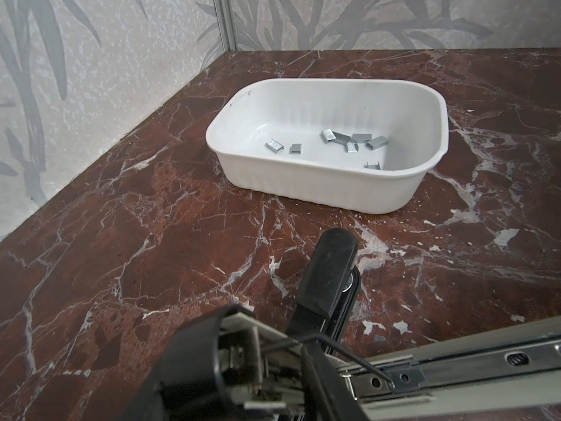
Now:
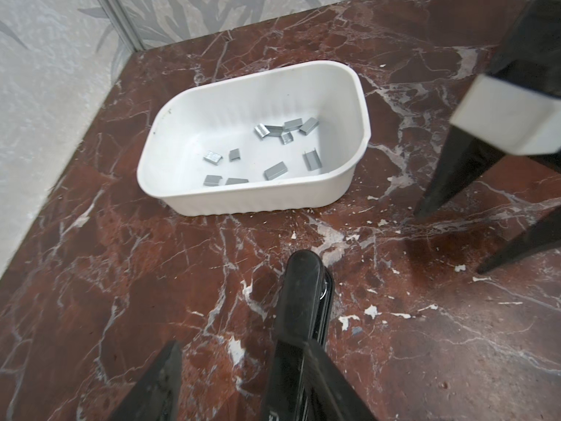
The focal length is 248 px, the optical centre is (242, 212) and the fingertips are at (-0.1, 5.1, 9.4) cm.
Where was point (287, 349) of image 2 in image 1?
[304, 315]
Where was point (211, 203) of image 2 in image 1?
[263, 175]
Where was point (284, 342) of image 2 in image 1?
[303, 306]
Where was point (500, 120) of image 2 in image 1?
out of view
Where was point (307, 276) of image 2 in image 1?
[340, 249]
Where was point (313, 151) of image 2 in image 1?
[376, 164]
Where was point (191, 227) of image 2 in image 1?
[236, 197]
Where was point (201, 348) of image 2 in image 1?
[215, 301]
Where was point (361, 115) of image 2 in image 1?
[440, 131]
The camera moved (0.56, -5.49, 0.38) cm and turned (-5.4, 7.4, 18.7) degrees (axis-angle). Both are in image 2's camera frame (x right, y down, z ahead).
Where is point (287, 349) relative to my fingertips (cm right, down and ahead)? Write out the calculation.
Match in image 1: (304, 315)
Lens distortion: small
Without the rotation = (304, 315) rotated by (5.4, -7.4, -18.7) degrees = (294, 268)
Parallax in y = 268 - 349 = -81 px
Pixels from centre = 268 - 212 = 56 px
Depth = (focal length · move down - pixels from centre · move ahead) / parallax = (248 · (-5.49) - 56 · 0.38) / (-81) = (-1361.52 - 21.28) / (-81) = -1382.8 / (-81) = 17.1 cm
Right of the camera ≈ 3.1 cm
Down from the camera ≈ 8.9 cm
Offset = (right, down, depth) - fingertips = (3.1, 8.9, 17.1) - (-0.1, 5.1, 9.4) = (3.2, 3.8, 7.7) cm
Between the fingers? no
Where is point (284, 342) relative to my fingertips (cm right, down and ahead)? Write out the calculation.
Match in image 1: (303, 306)
Lens distortion: small
Without the rotation = (303, 306) rotated by (5.4, -7.4, -18.7) degrees = (291, 260)
Parallax in y = 260 - 342 = -82 px
Pixels from centre = 260 - 212 = 48 px
Depth = (focal length · move down - pixels from centre · move ahead) / parallax = (248 · (-5.49) - 48 · 0.38) / (-82) = (-1361.52 - 18.24) / (-82) = -1379.76 / (-82) = 16.8 cm
Right of the camera ≈ 2.9 cm
Down from the camera ≈ 8.2 cm
Offset = (right, down, depth) - fingertips = (2.9, 8.2, 16.8) - (-0.1, 5.1, 9.4) = (3.0, 3.1, 7.4) cm
Between the fingers? no
